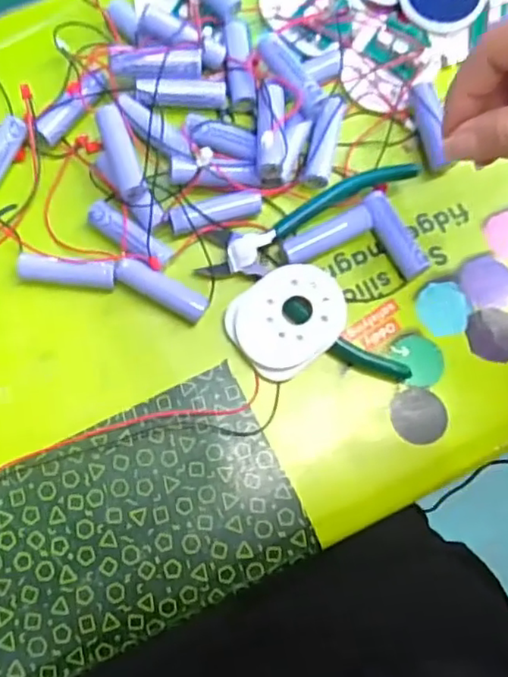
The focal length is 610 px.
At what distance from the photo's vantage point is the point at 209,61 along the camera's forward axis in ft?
1.147

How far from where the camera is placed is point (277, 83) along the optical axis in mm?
339

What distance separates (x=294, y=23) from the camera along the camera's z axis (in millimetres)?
362

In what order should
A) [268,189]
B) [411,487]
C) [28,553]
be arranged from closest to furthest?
[28,553]
[411,487]
[268,189]

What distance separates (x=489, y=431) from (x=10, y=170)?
0.956ft

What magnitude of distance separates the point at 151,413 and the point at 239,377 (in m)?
0.049

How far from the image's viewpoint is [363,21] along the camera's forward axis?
37.2 centimetres

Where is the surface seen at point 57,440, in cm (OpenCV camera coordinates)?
(-10.0, 5.2, 29.7)

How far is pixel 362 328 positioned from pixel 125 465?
14.3 centimetres

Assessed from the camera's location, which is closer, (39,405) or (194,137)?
(39,405)

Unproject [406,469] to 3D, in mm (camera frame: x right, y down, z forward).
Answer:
(75, 67, 313)

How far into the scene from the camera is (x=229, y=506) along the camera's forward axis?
295mm

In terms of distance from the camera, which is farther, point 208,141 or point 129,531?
point 208,141

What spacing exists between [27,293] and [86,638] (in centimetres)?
17.4

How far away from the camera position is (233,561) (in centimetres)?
29.0

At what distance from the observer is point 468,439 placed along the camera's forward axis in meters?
0.320

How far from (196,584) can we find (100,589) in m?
0.046

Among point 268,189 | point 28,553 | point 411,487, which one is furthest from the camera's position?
point 268,189

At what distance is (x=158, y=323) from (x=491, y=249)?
18.8 centimetres

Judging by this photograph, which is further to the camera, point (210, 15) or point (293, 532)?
point (210, 15)

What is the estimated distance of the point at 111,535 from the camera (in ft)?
0.938

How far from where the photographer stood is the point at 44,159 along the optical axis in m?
0.332

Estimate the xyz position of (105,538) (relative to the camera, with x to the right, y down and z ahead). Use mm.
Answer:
(-72, 97, 285)
